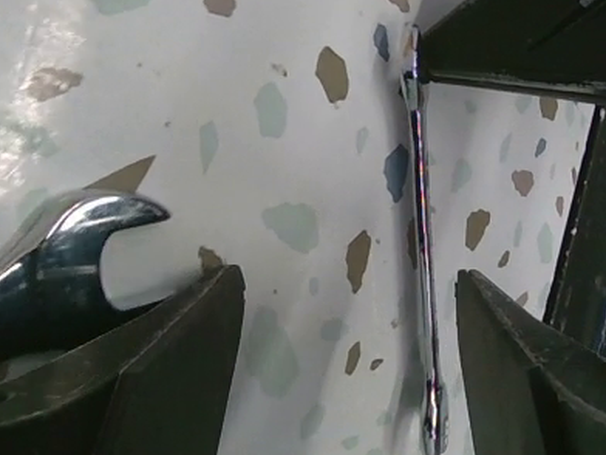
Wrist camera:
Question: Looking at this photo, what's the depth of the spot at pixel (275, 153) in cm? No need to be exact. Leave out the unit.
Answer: 16

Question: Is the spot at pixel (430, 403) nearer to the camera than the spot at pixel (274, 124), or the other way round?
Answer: spot at pixel (274, 124)

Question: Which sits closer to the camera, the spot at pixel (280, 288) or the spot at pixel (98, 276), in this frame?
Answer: spot at pixel (98, 276)

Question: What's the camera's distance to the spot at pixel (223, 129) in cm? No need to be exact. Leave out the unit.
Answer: 15

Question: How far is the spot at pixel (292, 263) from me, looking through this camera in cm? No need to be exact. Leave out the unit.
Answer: 17

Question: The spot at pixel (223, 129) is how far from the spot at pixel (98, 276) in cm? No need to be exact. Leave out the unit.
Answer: 5

